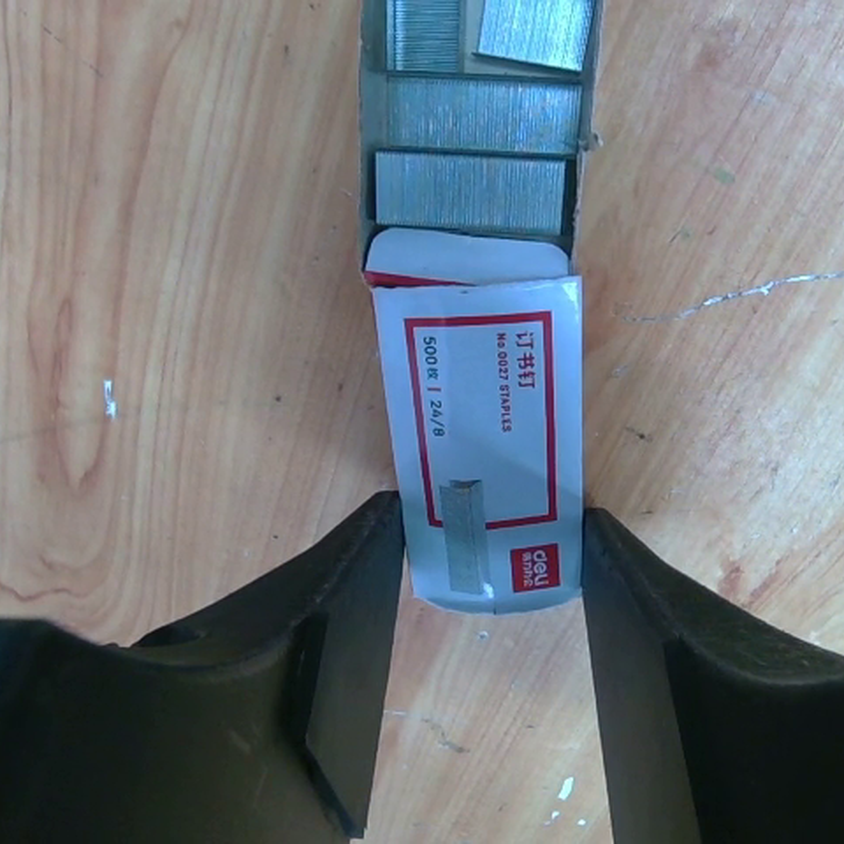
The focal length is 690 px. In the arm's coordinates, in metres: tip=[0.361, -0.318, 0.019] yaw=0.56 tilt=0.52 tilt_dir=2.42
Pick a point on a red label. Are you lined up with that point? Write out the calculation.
Red label: pixel (537, 570)
Going straight down, the gripper lands at: (491, 513)
Gap right in the picture ~ 0.012 m
Gap up in the picture ~ -0.006 m
Picture right, in the arm's axes = (cos(yaw), sin(yaw)) = (cos(0.56), sin(0.56)) = (0.847, 0.531)
Picture up, in the arm's axes = (-sin(yaw), cos(yaw)) = (-0.531, 0.847)
Move = gap right * picture right + gap up * picture up = 0.012 * (0.847, 0.531) + (-0.006) * (-0.531, 0.847) = (0.013, 0.001) m
Target = tip + move = (0.361, -0.318) + (0.013, 0.001) = (0.374, -0.317) m
Distance to move = sqrt(0.013**2 + 0.001**2) = 0.013 m
Lined up (within 0.02 m)? 0.013 < 0.02, so yes
